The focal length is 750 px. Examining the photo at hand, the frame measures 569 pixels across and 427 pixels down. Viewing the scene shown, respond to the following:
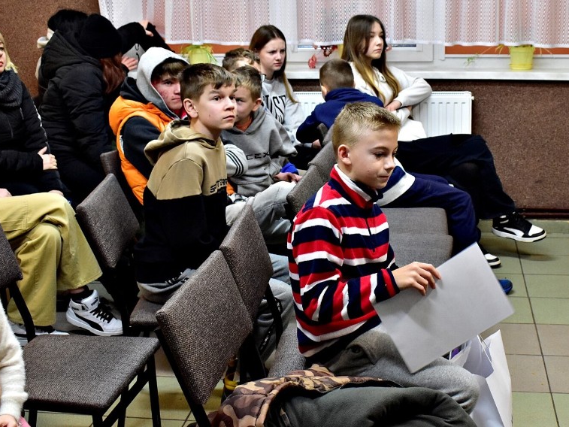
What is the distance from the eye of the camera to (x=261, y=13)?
4328 mm

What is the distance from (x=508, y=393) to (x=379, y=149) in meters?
0.85

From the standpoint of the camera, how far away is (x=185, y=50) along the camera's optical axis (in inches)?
177

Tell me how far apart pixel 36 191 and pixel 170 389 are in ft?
3.98

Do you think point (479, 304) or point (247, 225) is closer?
point (479, 304)

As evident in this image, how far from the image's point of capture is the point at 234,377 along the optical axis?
264 cm

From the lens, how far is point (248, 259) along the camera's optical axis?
84.7 inches

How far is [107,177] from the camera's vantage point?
8.87 feet

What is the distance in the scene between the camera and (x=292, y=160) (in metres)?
3.99

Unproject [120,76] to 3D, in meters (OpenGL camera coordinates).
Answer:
(-0.83, 0.70, -3.79)

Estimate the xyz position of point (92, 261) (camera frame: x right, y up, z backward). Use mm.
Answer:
(-816, -203, -3182)

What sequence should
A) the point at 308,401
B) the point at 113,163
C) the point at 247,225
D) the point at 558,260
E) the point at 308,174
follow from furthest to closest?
the point at 558,260
the point at 113,163
the point at 308,174
the point at 247,225
the point at 308,401

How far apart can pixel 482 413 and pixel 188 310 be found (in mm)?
881

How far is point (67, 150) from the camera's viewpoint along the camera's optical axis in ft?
12.2

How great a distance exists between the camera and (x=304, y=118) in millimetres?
4191

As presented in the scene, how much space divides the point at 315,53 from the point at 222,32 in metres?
0.60

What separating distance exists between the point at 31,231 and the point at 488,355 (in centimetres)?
187

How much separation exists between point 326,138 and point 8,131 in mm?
1467

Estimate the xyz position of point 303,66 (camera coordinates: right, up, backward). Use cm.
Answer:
(12, 92, -467)

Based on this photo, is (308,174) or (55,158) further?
(55,158)

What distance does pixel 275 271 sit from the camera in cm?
271

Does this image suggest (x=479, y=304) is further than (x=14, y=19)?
No

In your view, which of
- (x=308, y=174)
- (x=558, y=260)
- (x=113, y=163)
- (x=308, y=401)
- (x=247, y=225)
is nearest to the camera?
(x=308, y=401)
